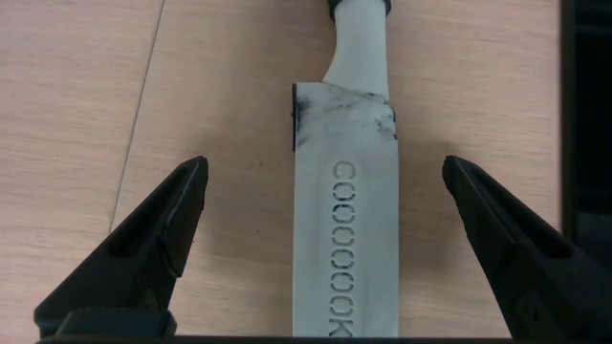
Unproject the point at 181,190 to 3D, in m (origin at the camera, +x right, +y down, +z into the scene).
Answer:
(-0.041, 0.006, 0.105)

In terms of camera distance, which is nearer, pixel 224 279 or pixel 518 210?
pixel 518 210

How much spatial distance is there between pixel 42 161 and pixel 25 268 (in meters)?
0.055

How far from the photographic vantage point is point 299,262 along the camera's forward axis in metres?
0.131

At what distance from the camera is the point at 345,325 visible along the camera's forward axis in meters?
0.125

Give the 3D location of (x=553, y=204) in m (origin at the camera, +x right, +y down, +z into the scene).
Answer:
(0.120, 0.016, 0.150)

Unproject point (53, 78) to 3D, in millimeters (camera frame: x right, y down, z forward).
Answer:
(-145, -54, 179)

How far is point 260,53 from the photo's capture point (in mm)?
175

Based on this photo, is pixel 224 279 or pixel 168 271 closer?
pixel 168 271

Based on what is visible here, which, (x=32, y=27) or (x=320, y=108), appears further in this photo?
(x=32, y=27)

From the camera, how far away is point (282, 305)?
0.486 feet

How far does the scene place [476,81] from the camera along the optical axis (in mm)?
164

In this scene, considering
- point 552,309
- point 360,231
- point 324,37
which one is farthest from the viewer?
point 324,37

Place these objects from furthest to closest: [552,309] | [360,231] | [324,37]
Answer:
[324,37] → [360,231] → [552,309]

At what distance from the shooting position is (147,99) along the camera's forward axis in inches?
6.82

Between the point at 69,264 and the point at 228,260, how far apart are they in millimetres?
81

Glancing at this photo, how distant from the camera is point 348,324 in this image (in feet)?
0.412

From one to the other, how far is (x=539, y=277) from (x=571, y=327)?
0.012m

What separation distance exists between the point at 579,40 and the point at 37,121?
0.297 m

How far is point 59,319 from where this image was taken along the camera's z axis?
0.204 ft

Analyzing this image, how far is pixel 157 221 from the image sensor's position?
0.091 meters

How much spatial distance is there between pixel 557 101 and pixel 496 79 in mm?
31

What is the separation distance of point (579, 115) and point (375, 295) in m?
0.138
